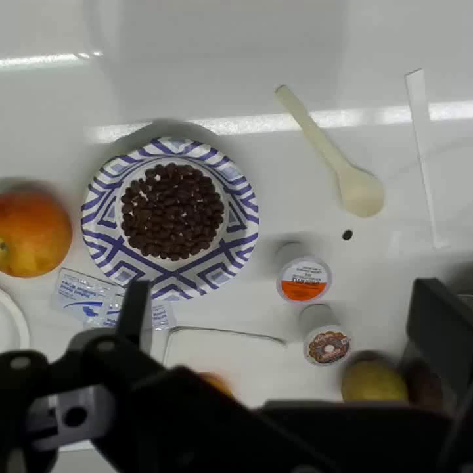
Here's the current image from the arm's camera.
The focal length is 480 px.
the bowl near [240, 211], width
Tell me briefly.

Probably around 15.2 cm.

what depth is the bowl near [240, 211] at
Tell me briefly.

The depth is 41.9 cm.

